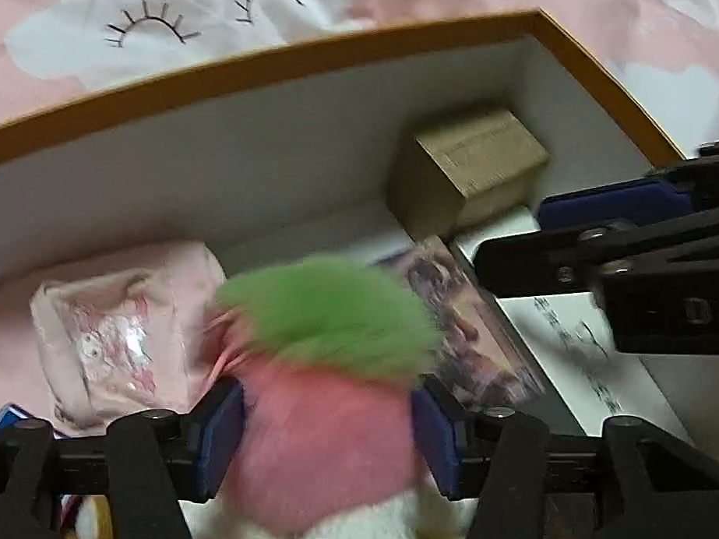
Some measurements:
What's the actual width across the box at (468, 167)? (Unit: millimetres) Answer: About 51 millimetres.
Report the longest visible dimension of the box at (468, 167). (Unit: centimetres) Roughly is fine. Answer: around 8 centimetres
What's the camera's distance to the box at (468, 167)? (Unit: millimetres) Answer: Somewhere near 255 millimetres.
